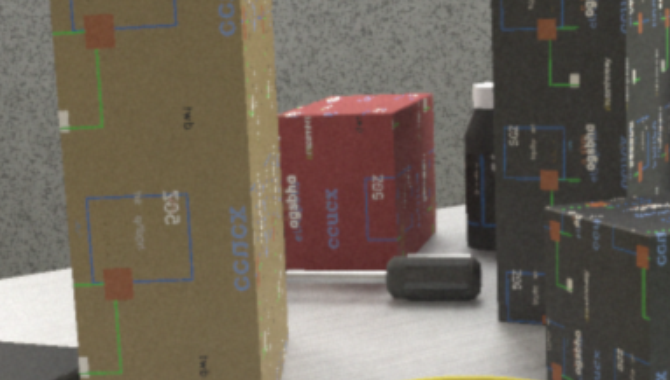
Query: Where along the depth axis is point 396,310, counting from the camera (centimetres)? No need to be exact. Return JSON.
Result: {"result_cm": 62}
Query: Could you estimate how far point 490,137 is from the camera (centimetres)? No need to be exact. Return JSON.
Result: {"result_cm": 75}
Query: distance camera point 252,139
Give it in centimetres. No need to be exact. Return JSON.
Result: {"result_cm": 42}
Query: Which sits further from the lens, point 341,261 or point 518,140? Return JSON.
Result: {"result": "point 341,261"}
Query: Distance of point 181,207 from the lens (centimetres)? No need to be exact. Return JSON.
Result: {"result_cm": 41}
Query: How far from the camera would you say point 355,191 is (centimetres)? No need to be exact. Return JSON.
Result: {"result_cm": 70}
Query: Based on this photo, what's the distance between point 252,139 and point 341,261 (centimetres)? No need to be exact. Return JSON.
Result: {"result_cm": 30}
